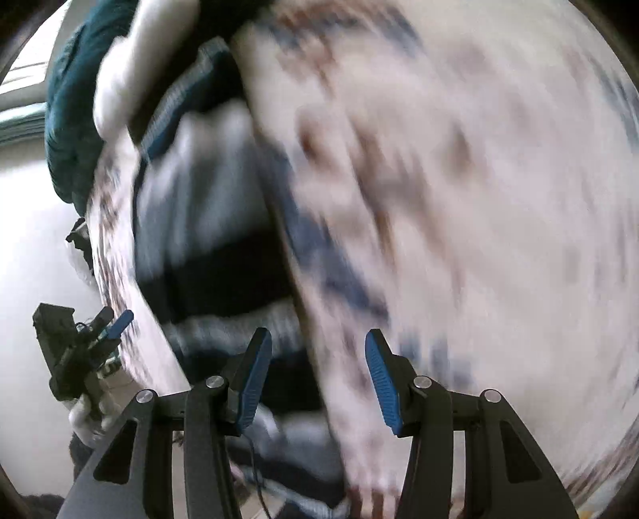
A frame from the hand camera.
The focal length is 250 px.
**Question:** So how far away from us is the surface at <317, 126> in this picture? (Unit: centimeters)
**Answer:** 15 cm

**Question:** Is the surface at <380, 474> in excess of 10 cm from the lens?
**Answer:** yes

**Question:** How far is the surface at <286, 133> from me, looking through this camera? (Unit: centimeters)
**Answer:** 17 cm

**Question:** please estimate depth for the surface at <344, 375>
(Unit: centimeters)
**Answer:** 19 cm

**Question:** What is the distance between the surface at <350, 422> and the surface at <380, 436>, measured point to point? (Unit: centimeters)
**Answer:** 3 cm

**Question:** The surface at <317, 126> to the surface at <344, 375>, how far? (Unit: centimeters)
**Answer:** 19 cm

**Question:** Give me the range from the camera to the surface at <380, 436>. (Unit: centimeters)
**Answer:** 18 cm

